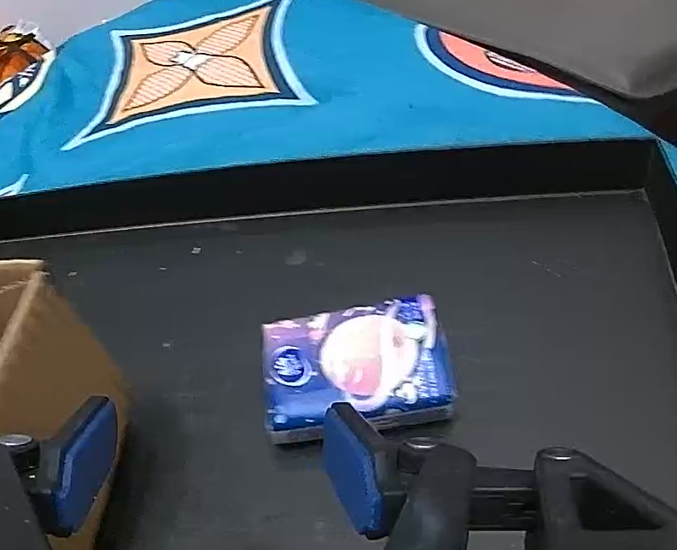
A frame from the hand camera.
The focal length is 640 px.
[INFO] closer one (the spot at x=525, y=186, the spot at x=604, y=398): spot at x=604, y=398
[INFO] closer to camera (the spot at x=333, y=137 vs the tissue pack at x=359, y=367): tissue pack at x=359, y=367
[INFO] more distant: the spot at x=437, y=363 or the spot at x=339, y=103: spot at x=339, y=103
[INFO] the spot at x=357, y=69 range from camera (inches): 17
[INFO] the spot at x=278, y=201 z distance from camera (inches): 13
[INFO] straight-line distance the spot at x=437, y=363 to the tissue pack at x=359, y=367 (inches): 1
